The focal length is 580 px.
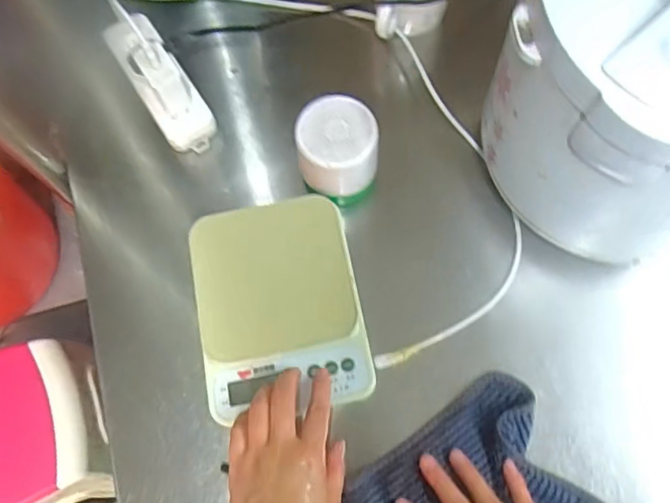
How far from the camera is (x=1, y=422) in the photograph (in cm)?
91.1

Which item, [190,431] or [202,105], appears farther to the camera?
[202,105]

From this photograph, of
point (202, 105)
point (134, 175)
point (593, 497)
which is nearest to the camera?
point (593, 497)

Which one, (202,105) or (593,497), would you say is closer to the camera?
(593,497)

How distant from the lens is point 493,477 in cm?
48.3

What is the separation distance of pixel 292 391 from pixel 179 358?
0.421 ft

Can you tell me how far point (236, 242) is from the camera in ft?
1.740

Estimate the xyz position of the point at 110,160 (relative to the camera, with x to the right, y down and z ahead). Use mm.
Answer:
(-302, -123, 781)

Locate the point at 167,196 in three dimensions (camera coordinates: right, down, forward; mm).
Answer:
(-246, -80, 852)

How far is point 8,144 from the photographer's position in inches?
21.32

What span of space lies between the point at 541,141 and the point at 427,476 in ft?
0.935

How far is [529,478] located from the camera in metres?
0.478

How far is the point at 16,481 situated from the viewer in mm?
914

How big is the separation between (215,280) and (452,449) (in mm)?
255

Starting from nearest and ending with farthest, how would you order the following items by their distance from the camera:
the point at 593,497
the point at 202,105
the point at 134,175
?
the point at 593,497
the point at 202,105
the point at 134,175

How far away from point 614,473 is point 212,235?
407mm

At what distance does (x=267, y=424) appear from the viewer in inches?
17.62

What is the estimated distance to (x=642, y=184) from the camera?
0.386 metres

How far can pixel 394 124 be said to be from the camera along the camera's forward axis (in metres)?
0.681

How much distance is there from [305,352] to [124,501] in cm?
19.6

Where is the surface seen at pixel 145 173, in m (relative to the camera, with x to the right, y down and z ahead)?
(-0.271, -0.112, 0.829)

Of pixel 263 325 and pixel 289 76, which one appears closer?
pixel 263 325

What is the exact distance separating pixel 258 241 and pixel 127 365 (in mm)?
163
